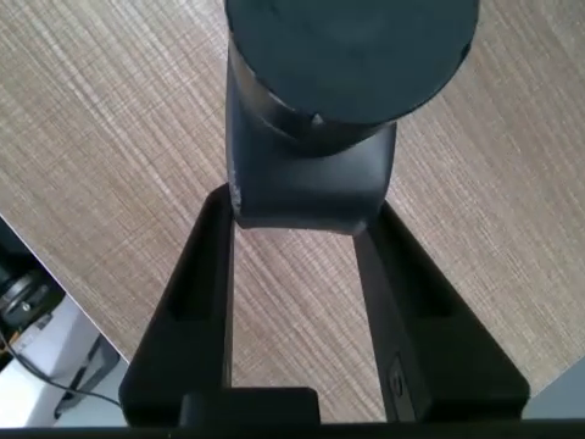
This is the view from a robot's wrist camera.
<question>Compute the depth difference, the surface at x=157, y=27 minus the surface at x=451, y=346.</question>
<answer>9.1 centimetres</answer>
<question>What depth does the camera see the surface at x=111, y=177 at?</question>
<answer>16.8 centimetres</answer>
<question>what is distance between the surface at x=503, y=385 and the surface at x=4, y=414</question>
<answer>83.6 centimetres</answer>
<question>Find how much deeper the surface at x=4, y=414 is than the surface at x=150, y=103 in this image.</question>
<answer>47.1 centimetres</answer>
